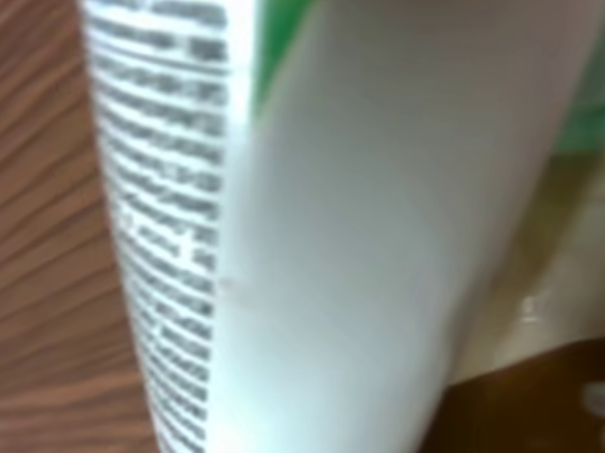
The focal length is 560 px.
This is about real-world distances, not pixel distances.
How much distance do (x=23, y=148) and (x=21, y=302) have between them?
2.19 inches

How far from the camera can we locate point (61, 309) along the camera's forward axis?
18.7cm

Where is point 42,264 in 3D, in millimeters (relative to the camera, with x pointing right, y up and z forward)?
(-90, -13, 187)

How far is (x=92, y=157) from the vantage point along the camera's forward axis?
170 millimetres

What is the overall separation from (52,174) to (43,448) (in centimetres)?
10.6

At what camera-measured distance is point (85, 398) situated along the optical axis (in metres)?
0.190

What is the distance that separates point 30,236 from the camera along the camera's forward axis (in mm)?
187

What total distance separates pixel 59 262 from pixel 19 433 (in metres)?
0.078

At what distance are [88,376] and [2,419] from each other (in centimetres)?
5.7

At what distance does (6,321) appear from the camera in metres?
0.200

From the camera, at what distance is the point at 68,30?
0.542 feet

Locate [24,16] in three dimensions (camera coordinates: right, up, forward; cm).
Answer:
(-8.8, 6.6, 17.2)

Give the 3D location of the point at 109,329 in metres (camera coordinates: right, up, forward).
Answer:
(-0.063, -0.034, 0.179)

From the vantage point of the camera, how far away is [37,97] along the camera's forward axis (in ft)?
0.575

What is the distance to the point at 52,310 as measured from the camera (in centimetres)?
18.9

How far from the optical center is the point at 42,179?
0.180 m
